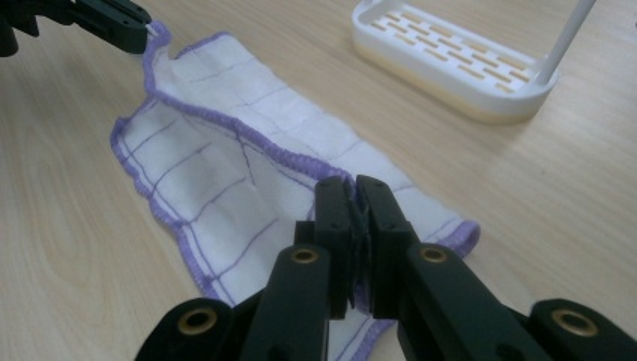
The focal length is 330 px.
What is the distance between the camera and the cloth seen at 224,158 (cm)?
Looks like 21.7 cm.
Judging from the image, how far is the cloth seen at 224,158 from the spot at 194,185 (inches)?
That's roughly 1.1 in.
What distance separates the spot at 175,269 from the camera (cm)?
Roughly 19.6 cm from the viewpoint.
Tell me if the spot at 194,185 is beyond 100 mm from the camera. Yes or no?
Yes
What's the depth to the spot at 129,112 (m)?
It's 0.278 m away.
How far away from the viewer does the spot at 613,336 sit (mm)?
It's roughly 51 mm from the lens.
